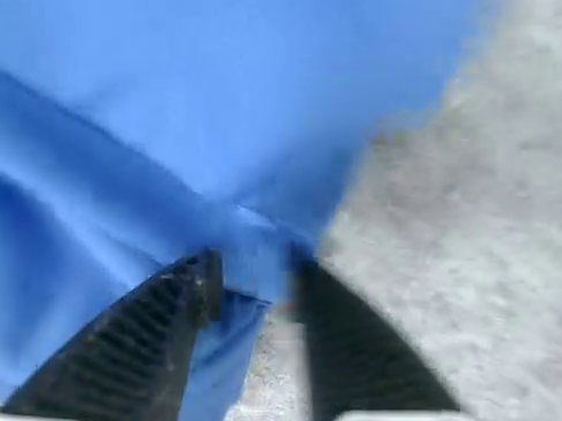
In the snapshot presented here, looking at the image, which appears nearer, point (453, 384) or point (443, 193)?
point (443, 193)

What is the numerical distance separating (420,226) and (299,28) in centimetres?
6.6

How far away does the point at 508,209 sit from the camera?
0.441ft

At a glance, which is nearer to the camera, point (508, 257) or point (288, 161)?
point (288, 161)

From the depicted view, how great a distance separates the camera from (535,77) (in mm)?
109

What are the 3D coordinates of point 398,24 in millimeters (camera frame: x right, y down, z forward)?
(22, -35, 99)

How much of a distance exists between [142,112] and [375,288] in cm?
8.8

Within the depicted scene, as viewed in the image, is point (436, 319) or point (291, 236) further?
point (436, 319)

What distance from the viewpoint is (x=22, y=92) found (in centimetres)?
11.8

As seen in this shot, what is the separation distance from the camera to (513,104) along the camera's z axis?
4.46 inches

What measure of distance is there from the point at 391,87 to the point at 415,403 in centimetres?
6.1

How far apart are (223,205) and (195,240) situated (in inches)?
0.54

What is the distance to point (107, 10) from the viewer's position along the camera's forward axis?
0.102m

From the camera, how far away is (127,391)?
3.44 inches

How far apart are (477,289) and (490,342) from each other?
0.029 metres

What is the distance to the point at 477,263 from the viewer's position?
15.0 centimetres

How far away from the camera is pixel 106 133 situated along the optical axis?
0.124 meters

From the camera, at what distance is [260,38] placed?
0.335ft

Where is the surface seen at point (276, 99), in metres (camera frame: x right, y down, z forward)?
(-0.001, -0.024, 0.111)

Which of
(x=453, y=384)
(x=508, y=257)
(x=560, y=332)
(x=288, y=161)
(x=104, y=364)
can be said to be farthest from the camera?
(x=453, y=384)

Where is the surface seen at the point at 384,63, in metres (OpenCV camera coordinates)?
(0.021, -0.029, 0.105)

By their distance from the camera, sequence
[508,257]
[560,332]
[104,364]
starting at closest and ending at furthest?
[104,364] → [508,257] → [560,332]

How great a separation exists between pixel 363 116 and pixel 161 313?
60mm
